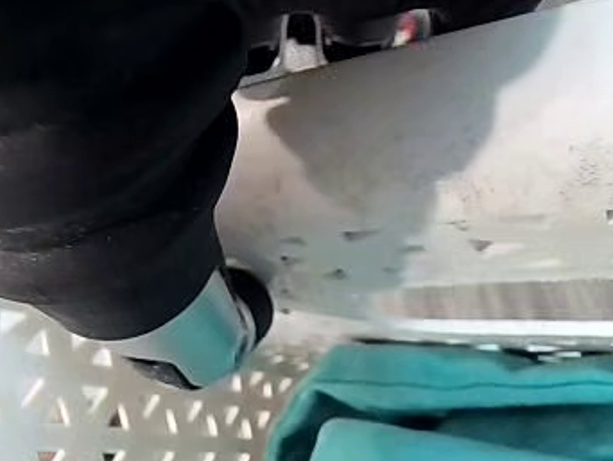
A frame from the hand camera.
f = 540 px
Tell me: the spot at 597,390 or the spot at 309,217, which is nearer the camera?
The spot at 309,217
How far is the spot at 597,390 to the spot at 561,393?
Roughly 0.9 cm
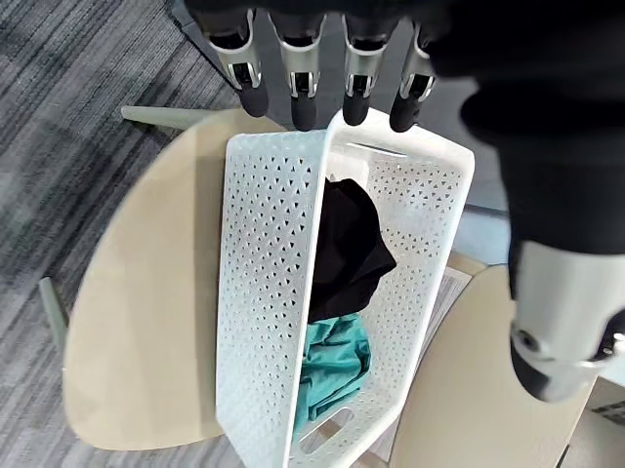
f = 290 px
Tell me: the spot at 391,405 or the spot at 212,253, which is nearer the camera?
The spot at 212,253
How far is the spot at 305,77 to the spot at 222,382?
Roughly 31.0 cm
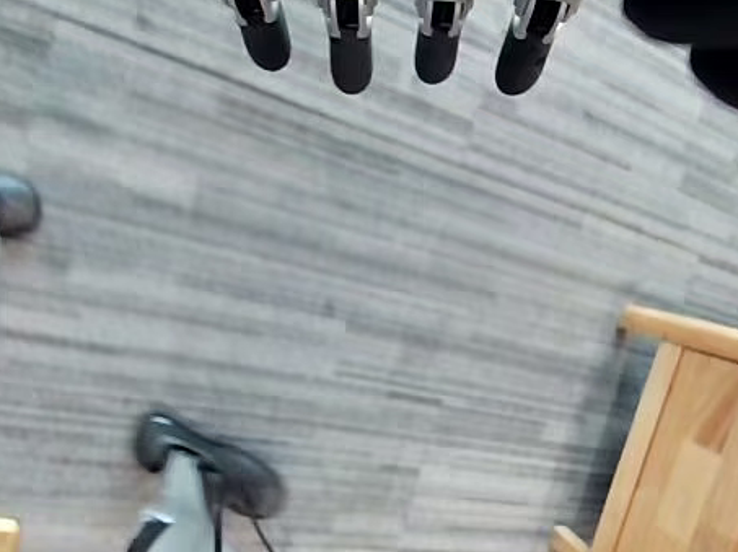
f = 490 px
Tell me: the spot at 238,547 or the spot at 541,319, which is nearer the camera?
The spot at 238,547
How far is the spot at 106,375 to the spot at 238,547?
Roughly 27.4 cm
